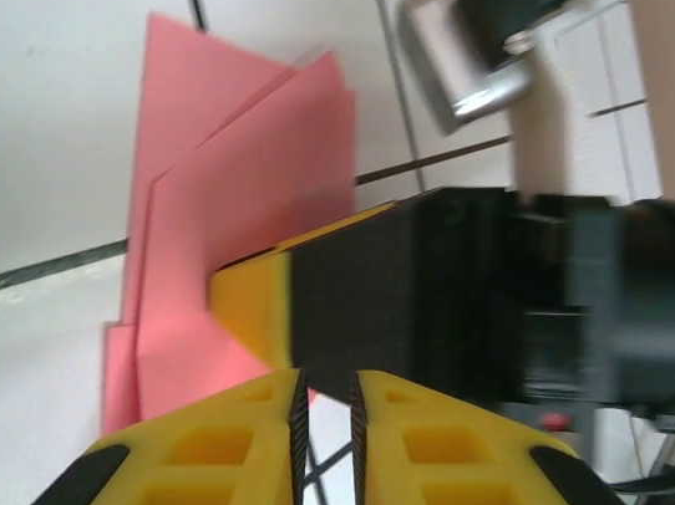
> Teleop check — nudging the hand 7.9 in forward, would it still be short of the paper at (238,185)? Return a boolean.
False
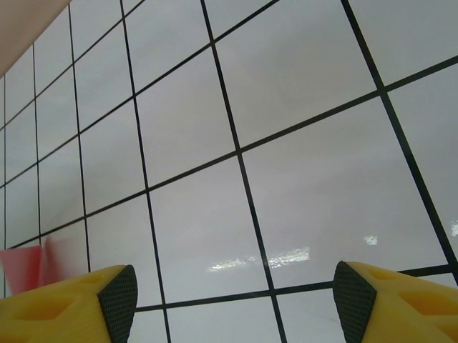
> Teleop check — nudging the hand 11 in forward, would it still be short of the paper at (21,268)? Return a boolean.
False
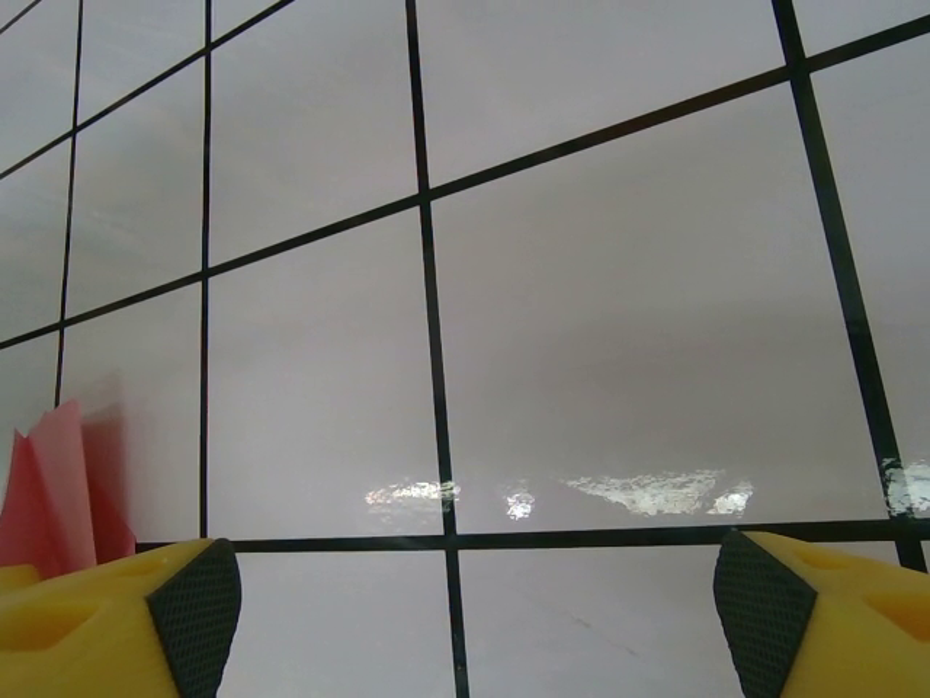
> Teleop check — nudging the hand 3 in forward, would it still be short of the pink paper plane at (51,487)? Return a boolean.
True
